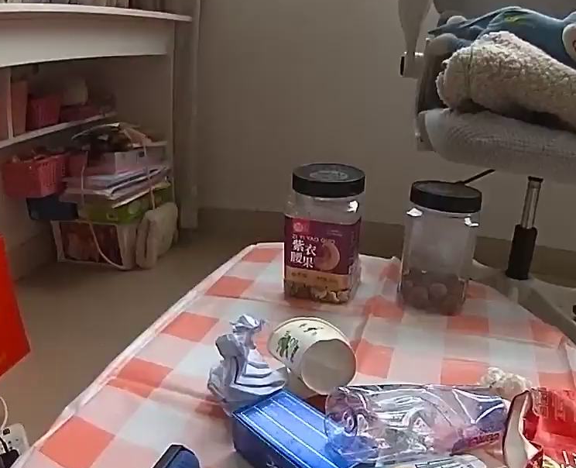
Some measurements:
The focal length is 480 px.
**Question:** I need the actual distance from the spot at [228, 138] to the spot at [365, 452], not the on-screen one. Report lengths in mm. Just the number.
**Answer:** 1392

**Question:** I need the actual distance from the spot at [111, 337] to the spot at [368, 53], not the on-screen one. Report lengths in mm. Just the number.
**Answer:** 1069

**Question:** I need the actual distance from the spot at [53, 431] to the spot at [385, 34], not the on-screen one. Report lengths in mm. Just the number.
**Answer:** 1341

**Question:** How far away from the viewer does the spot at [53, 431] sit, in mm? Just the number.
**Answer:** 393

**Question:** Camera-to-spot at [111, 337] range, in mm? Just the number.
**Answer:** 1075

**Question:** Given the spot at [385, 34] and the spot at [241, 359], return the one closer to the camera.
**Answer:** spot at [241, 359]

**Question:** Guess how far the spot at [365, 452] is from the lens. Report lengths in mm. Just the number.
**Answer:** 316

